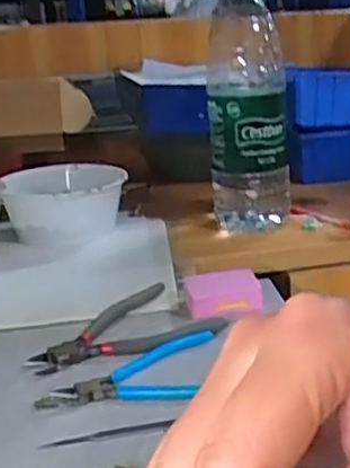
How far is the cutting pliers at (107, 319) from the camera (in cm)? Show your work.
Edges: (32, 367), (222, 316)
Real span across the line of sight ≈ 18.2 cm
Span in the image = sqrt((222 - 32)^2 + (367 - 316)^2) = 197 px
Focal length ≈ 700 px
Depth = focal length * real span / span in the image = 700 * 18.2 / 197 = 64.7 cm
